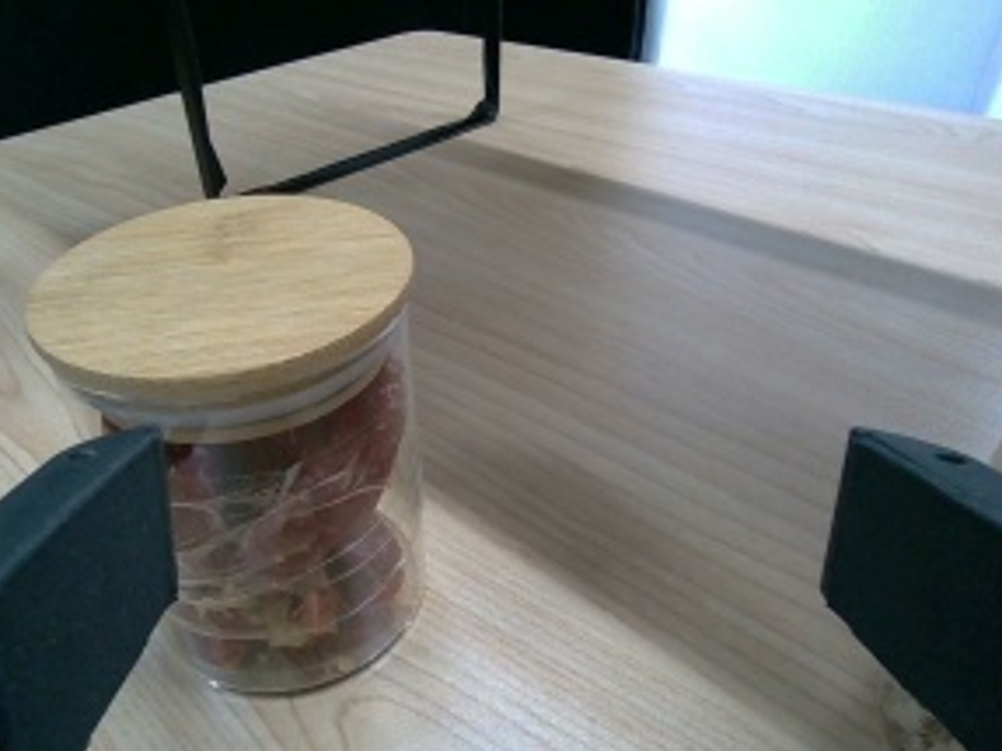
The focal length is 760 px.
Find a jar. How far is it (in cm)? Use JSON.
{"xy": [218, 316], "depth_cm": 12.2}
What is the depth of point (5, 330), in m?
0.293
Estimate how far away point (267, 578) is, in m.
0.138
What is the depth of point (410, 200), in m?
0.373
